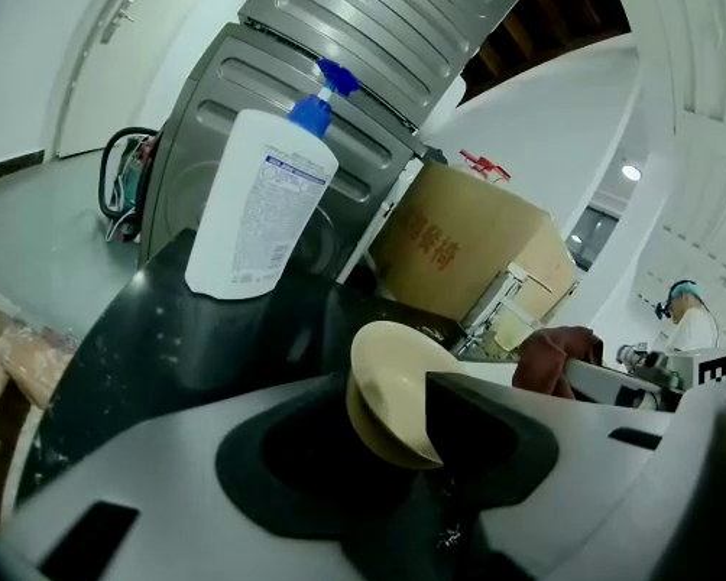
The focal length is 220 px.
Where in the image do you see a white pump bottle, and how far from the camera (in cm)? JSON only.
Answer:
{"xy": [263, 203], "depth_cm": 13.6}

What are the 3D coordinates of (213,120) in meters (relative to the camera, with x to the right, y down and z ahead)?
(-0.302, -0.320, 0.314)

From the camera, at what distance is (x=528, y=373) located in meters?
0.169

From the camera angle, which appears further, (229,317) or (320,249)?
(320,249)

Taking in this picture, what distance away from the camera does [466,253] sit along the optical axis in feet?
1.688

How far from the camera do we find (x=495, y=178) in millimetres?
616

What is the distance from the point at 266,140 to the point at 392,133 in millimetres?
424

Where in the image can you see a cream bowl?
(383, 382)

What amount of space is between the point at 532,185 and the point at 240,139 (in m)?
1.332

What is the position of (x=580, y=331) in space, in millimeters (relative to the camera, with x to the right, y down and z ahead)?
(215, 47, 157)

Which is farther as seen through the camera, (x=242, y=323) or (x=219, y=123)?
(x=219, y=123)

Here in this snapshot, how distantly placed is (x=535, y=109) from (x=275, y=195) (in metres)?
1.786

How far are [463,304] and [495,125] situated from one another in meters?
1.583

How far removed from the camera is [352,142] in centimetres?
41.3

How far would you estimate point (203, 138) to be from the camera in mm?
327

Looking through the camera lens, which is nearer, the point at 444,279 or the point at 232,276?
the point at 232,276

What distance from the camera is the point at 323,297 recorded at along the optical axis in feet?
0.839

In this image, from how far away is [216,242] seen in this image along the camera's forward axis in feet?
0.462

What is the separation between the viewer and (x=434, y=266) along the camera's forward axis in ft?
1.956
